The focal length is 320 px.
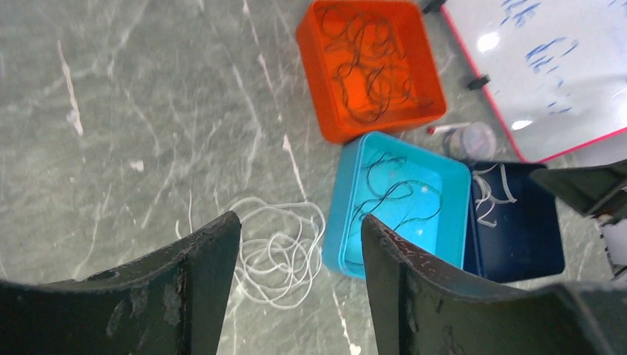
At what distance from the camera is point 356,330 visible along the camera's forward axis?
1.391 feet

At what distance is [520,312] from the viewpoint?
4.1 cm

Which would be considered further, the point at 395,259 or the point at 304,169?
the point at 304,169

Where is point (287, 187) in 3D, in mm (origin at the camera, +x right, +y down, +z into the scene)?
(-32, 11, 418)

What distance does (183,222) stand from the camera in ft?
1.198

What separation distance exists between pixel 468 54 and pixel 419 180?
240mm

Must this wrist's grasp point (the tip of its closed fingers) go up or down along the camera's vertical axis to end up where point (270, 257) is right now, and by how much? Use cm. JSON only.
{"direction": "down", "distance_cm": 7.5}

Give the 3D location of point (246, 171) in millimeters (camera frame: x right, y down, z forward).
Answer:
(-83, -10, 401)

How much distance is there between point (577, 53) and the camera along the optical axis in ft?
1.577

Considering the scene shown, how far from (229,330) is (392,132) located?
344mm

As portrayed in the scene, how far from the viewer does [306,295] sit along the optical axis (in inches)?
15.85

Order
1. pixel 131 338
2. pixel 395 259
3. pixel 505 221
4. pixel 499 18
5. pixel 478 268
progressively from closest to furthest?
pixel 131 338 → pixel 395 259 → pixel 478 268 → pixel 499 18 → pixel 505 221

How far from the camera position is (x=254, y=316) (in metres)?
0.379

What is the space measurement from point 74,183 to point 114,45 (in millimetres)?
164

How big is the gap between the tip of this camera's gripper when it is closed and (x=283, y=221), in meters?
0.265

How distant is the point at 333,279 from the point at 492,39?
0.460 m

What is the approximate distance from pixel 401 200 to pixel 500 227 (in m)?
0.209

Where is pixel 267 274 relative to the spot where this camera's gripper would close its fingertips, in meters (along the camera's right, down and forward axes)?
(-0.050, 0.098, 0.242)

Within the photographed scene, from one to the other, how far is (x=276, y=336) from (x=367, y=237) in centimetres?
31.0

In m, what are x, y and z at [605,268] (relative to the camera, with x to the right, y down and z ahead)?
(0.599, 0.183, 0.645)

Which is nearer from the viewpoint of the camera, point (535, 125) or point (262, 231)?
point (262, 231)

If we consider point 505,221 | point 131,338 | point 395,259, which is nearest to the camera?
point 131,338

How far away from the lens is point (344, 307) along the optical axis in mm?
422

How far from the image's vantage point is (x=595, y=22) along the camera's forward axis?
1.520 ft

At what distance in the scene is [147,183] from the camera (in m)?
0.357

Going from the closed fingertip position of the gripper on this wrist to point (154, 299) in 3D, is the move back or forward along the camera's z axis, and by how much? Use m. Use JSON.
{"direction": "back", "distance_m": 0.081}

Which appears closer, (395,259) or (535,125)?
(395,259)
